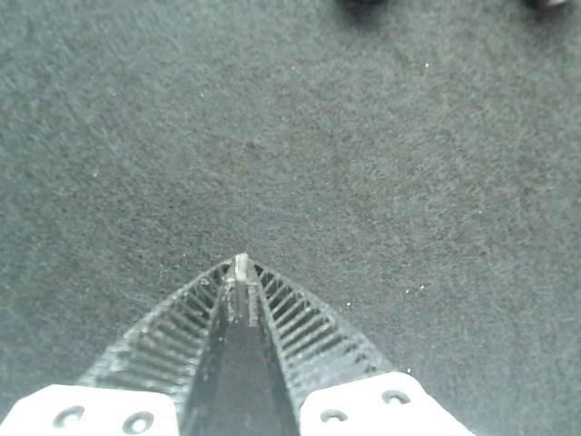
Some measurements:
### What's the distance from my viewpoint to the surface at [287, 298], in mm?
113 mm from the camera.

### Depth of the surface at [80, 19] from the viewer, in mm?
146 mm from the camera.

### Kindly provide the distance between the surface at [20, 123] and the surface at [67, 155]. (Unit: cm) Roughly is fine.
Estimated: 2 cm.

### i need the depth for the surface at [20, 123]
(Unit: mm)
I'd say 147 mm.

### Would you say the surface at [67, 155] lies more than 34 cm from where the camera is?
nope

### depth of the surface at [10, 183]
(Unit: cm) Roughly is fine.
Around 15 cm.

